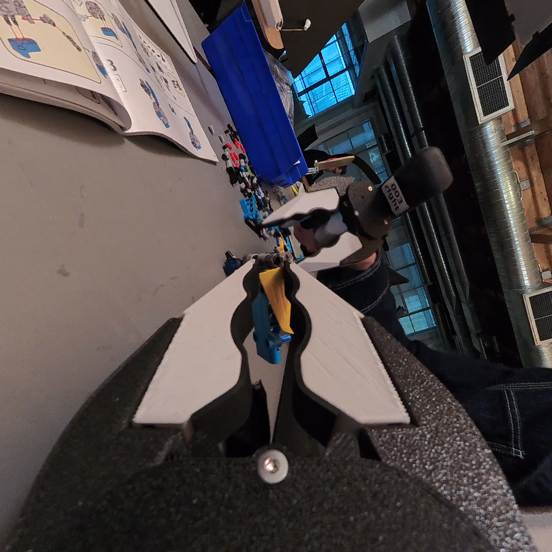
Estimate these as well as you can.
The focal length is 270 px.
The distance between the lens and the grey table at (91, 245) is 13.4 cm.
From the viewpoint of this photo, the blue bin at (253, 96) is 54.2 cm away.
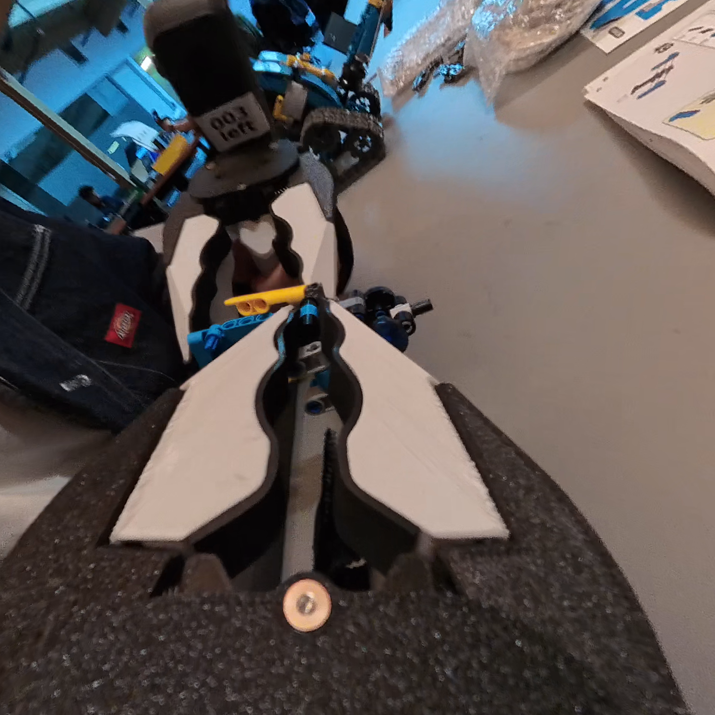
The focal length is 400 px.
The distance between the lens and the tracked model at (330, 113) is 43.9 cm.
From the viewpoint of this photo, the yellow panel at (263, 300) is 16.4 cm away.
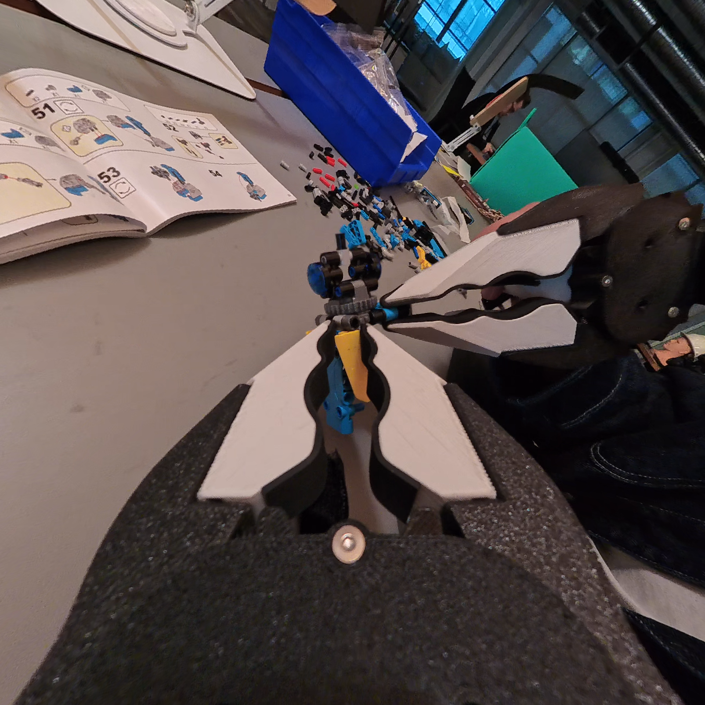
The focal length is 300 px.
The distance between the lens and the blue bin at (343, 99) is 45.5 cm.
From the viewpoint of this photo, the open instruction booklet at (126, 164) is 20.0 cm away.
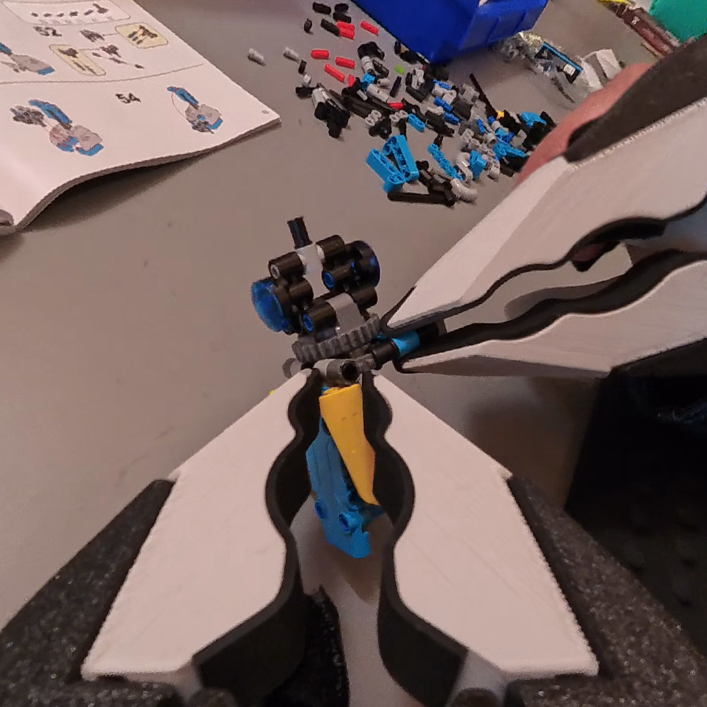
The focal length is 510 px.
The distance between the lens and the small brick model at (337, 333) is 15.4 cm.
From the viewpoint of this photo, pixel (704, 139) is 14.3 cm away.
